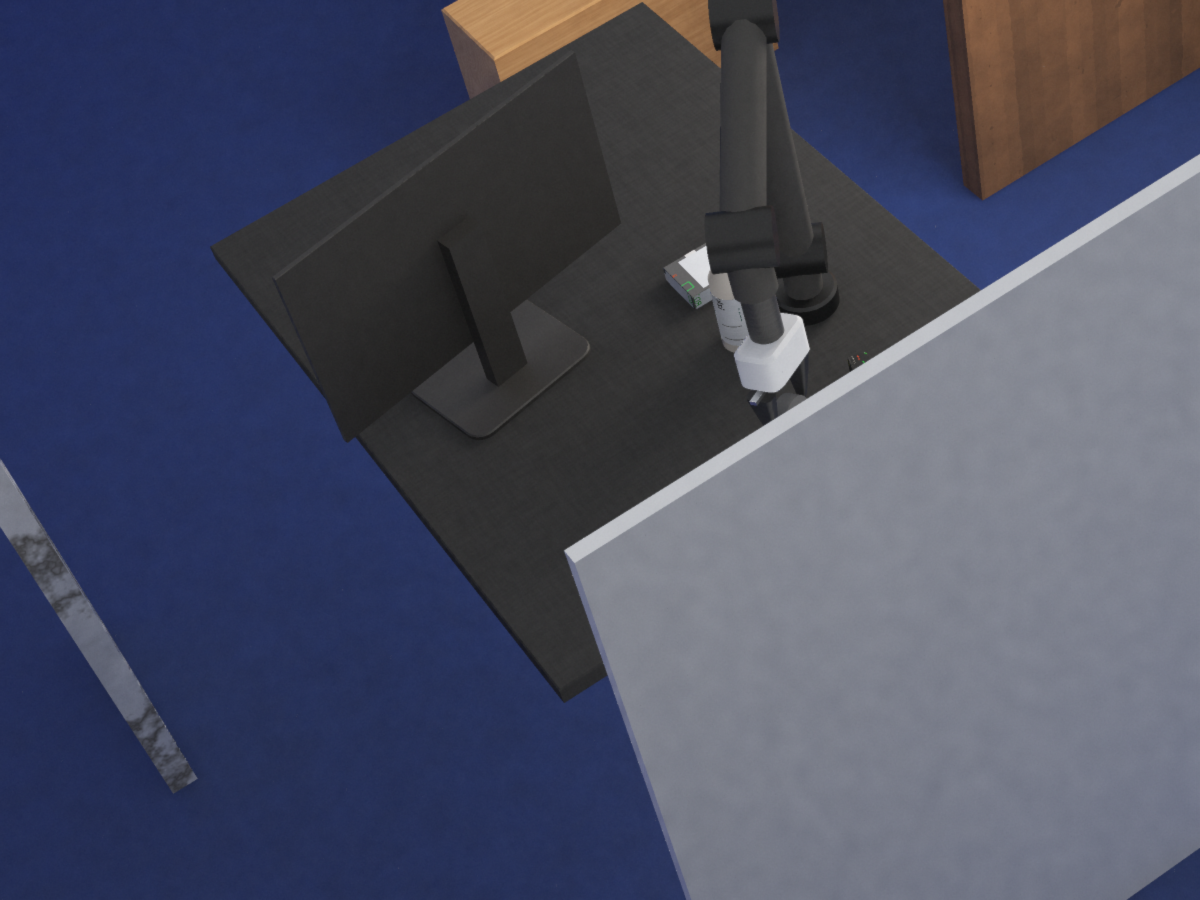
Input: How far does the box at (x=691, y=277) lie from the point of view of this shot?
Output: 3.15 m
Input: Is the spot at pixel (x=926, y=736) out past 4 m from the camera?
Output: no
Input: Which of the spot at pixel (x=721, y=127) and the spot at pixel (x=102, y=340) is at the greater distance from the camera?
Output: the spot at pixel (x=102, y=340)
Input: Which one is more distant from the lens: the spot at pixel (x=498, y=371) or the spot at pixel (x=434, y=19)?
Output: the spot at pixel (x=434, y=19)
